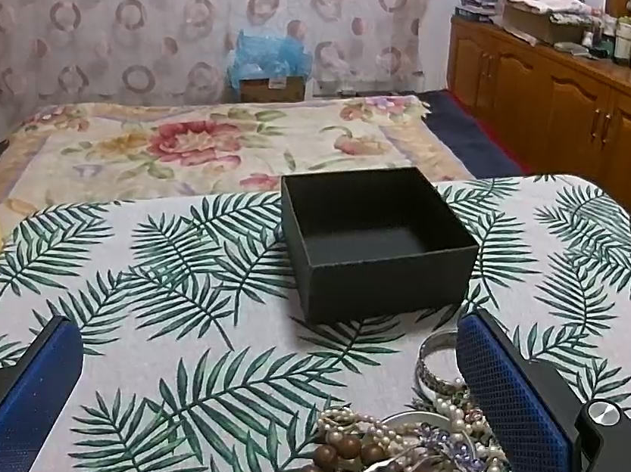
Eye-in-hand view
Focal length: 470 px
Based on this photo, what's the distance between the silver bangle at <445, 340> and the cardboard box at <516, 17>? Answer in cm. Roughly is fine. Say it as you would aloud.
one hundred ninety centimetres
